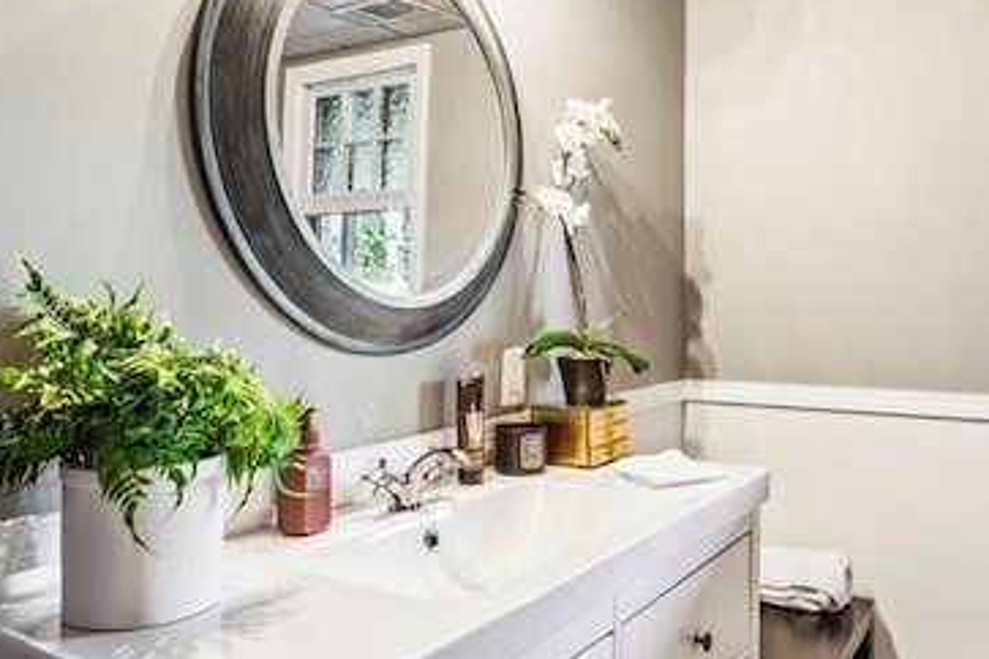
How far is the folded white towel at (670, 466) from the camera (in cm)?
164.4
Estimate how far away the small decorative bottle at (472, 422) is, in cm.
160.4
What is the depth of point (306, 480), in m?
1.26
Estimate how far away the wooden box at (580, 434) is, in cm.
178.3
